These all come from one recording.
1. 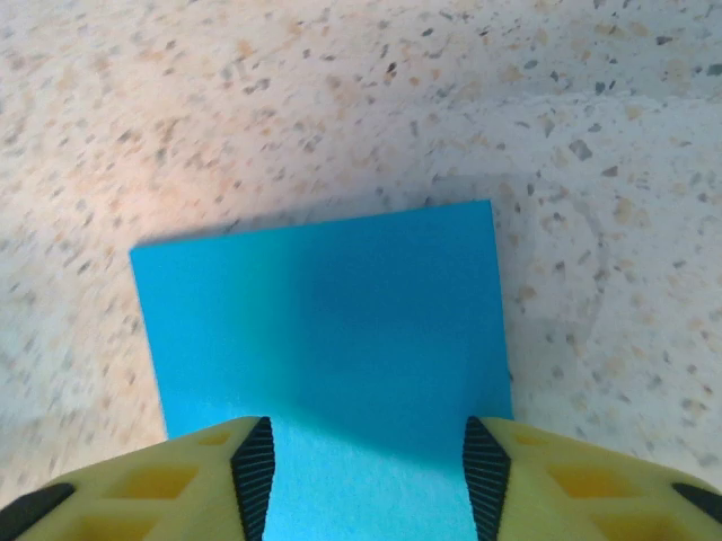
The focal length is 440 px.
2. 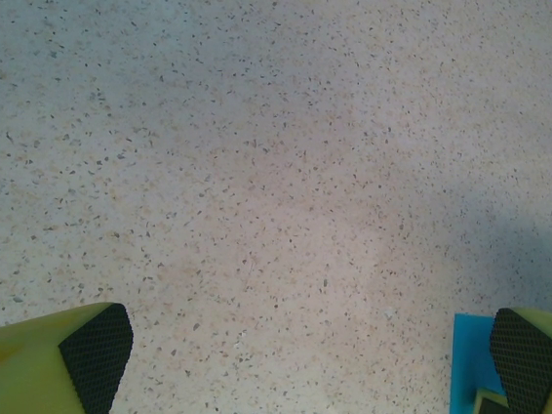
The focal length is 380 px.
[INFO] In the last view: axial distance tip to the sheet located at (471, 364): 16 cm.
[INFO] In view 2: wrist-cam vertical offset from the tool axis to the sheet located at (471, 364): 22 cm down.
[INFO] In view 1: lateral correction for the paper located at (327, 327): Left.
